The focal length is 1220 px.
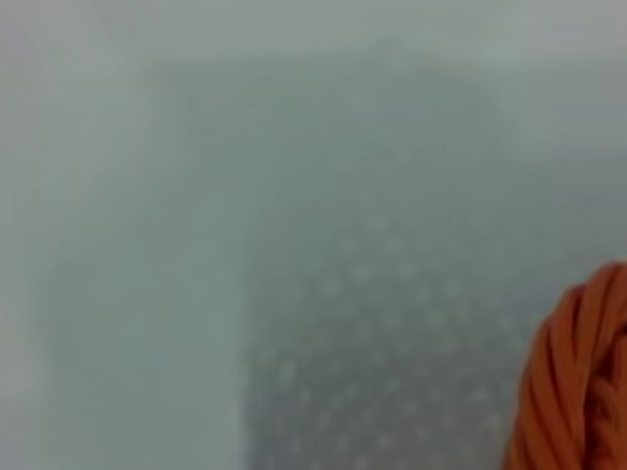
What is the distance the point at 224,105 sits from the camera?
260 mm

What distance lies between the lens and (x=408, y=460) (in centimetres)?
25.4

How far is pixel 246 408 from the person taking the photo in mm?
232

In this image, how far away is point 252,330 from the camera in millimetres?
241

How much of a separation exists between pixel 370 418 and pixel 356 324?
0.021 m

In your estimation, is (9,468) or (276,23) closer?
(9,468)

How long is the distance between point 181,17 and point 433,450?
107 mm

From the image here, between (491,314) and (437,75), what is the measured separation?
0.064 m

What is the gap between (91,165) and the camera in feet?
0.761

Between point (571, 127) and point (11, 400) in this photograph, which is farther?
point (571, 127)

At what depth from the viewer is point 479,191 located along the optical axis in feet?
0.998

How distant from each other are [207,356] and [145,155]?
4.2cm

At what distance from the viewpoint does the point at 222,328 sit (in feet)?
0.776

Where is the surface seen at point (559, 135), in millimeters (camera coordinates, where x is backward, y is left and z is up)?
(-336, -66, 27)

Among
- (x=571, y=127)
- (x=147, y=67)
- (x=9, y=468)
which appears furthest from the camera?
(x=571, y=127)

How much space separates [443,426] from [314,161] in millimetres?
65

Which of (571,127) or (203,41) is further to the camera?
(571,127)

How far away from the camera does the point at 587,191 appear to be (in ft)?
1.094

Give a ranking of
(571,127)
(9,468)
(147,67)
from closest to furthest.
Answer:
(9,468)
(147,67)
(571,127)

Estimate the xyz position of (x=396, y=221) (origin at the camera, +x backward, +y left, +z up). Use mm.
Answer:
(-281, -19, 3)

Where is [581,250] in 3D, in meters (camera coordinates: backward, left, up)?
(-0.322, -0.070, -0.004)

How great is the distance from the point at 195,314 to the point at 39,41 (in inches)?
2.36

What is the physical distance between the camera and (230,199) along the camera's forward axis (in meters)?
0.251
